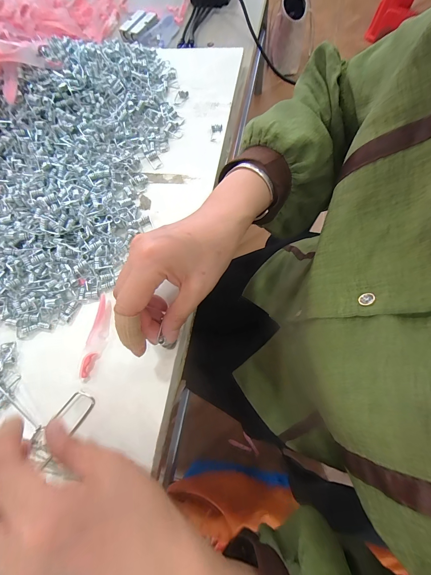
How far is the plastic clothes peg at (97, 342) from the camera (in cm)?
25.0
